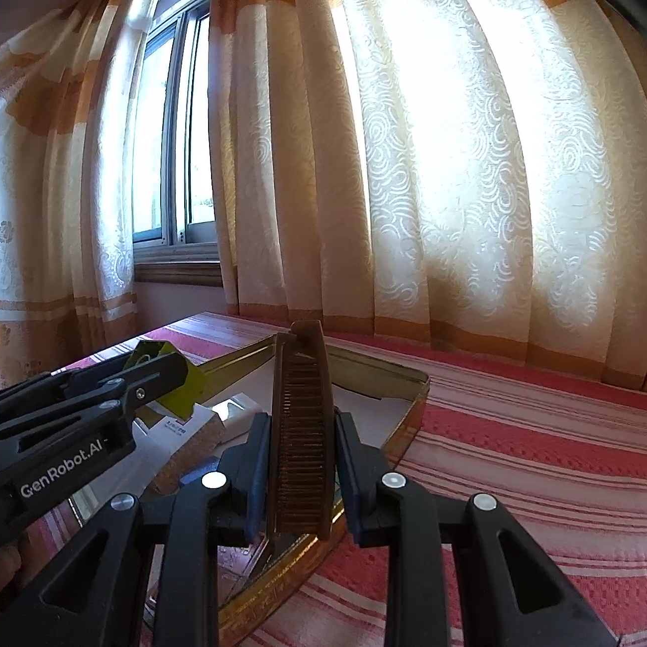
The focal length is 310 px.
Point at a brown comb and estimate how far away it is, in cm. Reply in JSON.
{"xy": [303, 436], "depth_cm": 11.1}
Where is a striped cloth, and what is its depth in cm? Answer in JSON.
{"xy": [499, 418], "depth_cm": 27.1}
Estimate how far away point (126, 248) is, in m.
0.797
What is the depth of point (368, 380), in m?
0.315
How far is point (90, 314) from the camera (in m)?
0.831
